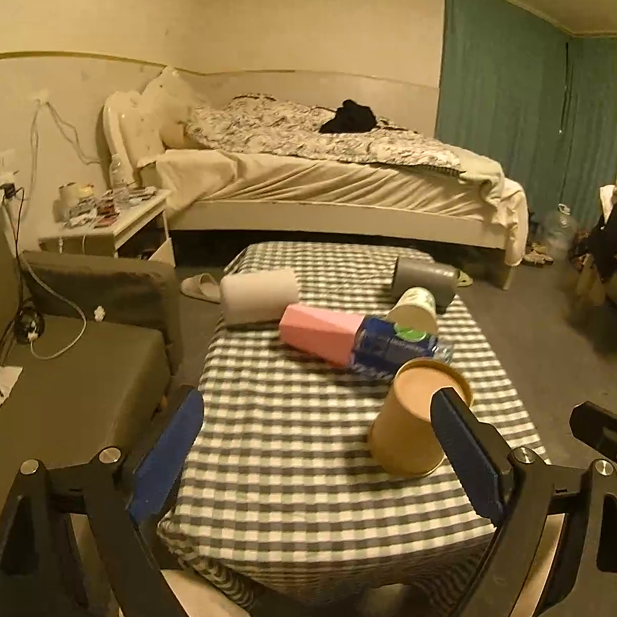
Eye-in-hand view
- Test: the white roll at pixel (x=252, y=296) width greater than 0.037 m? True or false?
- True.
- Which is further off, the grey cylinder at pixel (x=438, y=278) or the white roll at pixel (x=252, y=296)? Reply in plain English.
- Out of the grey cylinder at pixel (x=438, y=278) and the white roll at pixel (x=252, y=296), the one further from the camera is the grey cylinder.
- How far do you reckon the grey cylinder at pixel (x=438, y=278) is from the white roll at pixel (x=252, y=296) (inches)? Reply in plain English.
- The distance separating the grey cylinder at pixel (x=438, y=278) and the white roll at pixel (x=252, y=296) is roughly 11.0 in.
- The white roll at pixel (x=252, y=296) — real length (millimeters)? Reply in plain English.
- From one end to the other, the white roll at pixel (x=252, y=296) is roughly 100 mm.
